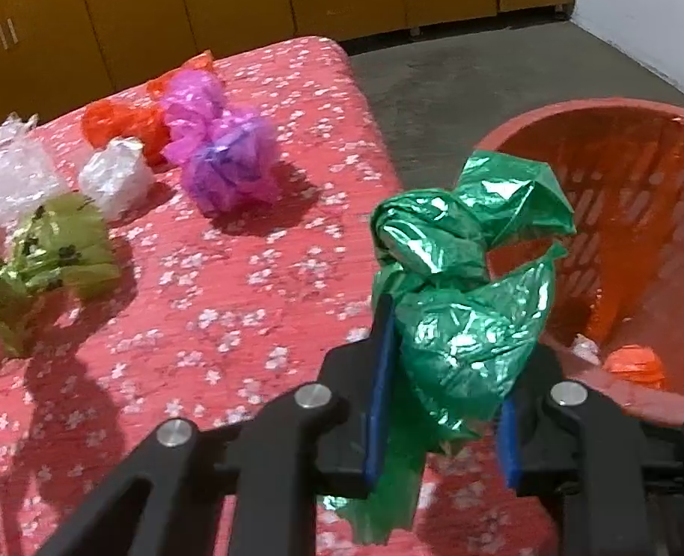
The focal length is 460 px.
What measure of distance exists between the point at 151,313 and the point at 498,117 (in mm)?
1174

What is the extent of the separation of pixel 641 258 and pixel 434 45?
4.806 feet

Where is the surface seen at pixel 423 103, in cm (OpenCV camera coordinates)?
(23.5, -52.0, 129.0)

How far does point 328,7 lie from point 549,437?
5.535 ft

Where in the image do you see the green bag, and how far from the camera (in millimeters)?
[466,278], 107 millimeters

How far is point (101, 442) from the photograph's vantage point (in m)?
0.200

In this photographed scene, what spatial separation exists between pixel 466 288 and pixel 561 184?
0.960 ft

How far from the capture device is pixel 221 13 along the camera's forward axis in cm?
139.6

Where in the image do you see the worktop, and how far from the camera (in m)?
(234, 307), 0.242 m

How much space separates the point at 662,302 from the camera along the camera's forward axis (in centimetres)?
37.0

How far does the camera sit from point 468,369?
8.7 cm

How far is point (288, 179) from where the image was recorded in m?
0.306

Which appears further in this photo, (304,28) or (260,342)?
(304,28)

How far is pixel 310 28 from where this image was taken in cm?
149.3

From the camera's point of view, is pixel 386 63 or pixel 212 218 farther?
pixel 386 63

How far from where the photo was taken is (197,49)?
4.862 feet

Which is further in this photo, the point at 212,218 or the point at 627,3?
the point at 627,3

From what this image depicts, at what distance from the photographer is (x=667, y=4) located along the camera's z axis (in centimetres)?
98.0

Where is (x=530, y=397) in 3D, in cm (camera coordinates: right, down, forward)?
(3.4, 2.3, 7.9)
